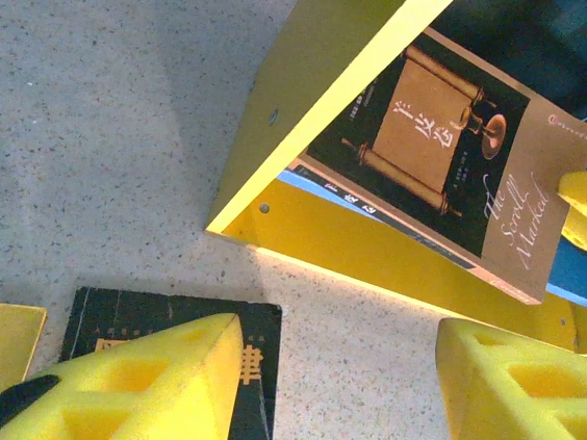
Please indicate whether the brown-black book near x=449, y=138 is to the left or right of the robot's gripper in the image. Right
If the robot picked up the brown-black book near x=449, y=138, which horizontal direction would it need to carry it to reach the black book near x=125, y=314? Left
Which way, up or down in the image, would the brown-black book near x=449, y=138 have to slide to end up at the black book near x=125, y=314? Down
